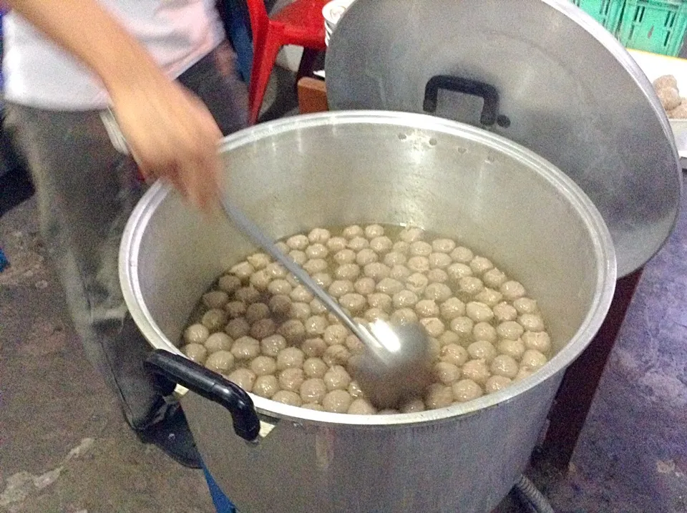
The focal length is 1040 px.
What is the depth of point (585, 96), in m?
1.024
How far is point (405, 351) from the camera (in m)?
1.069
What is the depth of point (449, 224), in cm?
126.5
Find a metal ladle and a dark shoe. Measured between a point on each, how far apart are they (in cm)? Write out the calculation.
Metal ladle: at (381, 338), depth ≈ 107.2 cm
Dark shoe: at (173, 438), depth ≈ 154.0 cm
Gap across the image ≈ 34.4 cm
Depth gap = 154.0 − 107.2 = 46.8 cm
Distance = √(gap across the image² + depth gap²) = √(34.4² + 46.8²) = 58.1 cm
